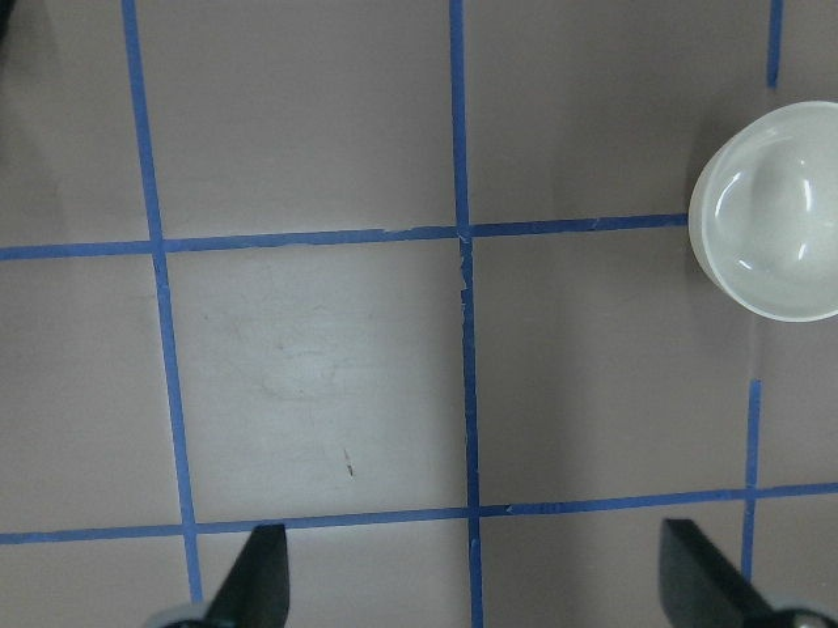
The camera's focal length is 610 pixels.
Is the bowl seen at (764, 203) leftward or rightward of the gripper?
right
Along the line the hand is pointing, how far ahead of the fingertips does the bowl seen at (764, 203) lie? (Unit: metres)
0.340m
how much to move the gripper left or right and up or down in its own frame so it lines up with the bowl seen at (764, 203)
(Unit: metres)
right by 0.257m and up by 0.110m
